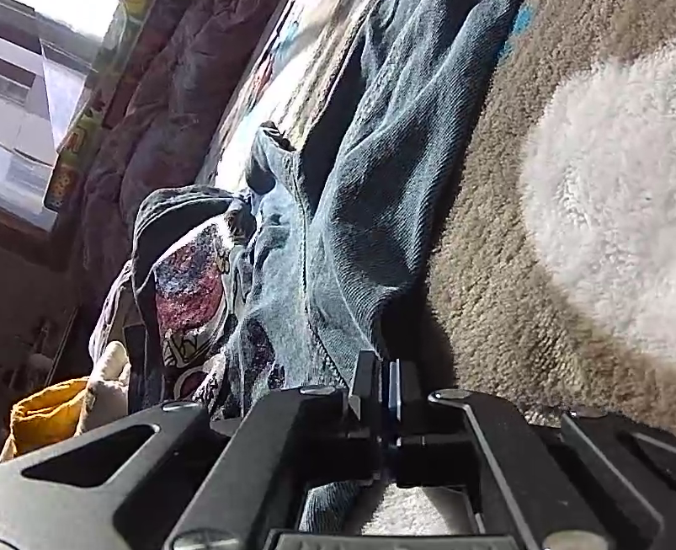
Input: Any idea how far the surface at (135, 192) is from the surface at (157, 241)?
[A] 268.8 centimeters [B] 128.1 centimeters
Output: [B]
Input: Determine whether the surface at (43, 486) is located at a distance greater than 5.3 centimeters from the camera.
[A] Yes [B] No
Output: [A]
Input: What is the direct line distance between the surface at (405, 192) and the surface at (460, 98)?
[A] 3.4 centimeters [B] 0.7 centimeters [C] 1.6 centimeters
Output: [A]
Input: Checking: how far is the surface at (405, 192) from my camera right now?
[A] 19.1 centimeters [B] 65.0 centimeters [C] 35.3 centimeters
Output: [A]
